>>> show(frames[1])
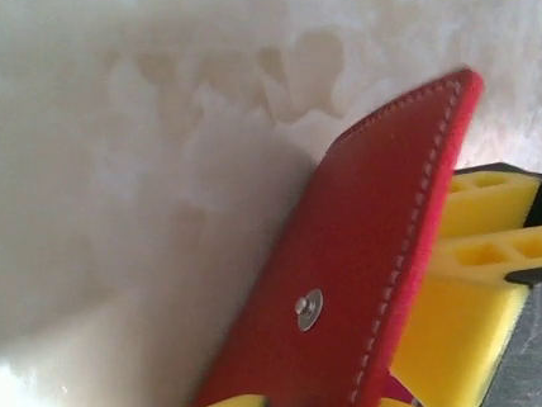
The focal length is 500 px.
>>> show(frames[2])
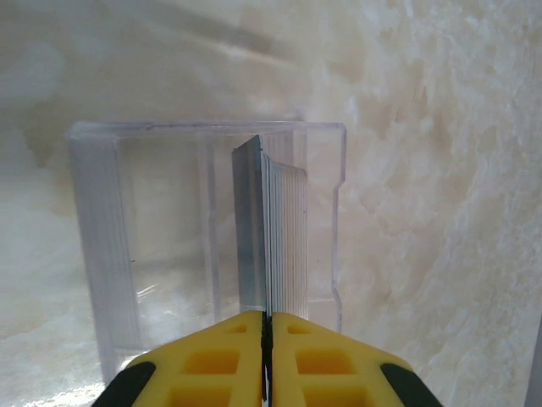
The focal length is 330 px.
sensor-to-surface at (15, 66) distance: 10.9 centimeters.
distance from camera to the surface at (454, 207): 28.6 centimeters.
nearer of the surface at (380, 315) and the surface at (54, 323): The surface at (54, 323).
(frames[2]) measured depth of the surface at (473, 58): 26.6 centimeters.
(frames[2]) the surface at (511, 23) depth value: 29.2 centimeters.
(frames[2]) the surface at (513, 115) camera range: 32.4 centimeters.
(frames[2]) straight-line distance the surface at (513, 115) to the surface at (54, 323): 40.4 centimeters.
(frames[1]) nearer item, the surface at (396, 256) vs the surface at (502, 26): The surface at (396, 256).
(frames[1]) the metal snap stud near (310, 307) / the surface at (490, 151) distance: 23.4 centimeters.
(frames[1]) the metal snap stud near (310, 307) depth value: 10.7 centimeters.
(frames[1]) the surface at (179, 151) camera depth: 12.1 centimeters.
